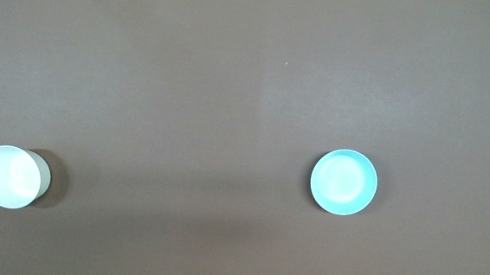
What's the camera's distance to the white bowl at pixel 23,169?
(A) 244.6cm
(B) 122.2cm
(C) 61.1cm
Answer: C
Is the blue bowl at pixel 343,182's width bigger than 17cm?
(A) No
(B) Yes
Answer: A
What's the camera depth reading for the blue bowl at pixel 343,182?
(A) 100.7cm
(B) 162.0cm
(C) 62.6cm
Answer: C
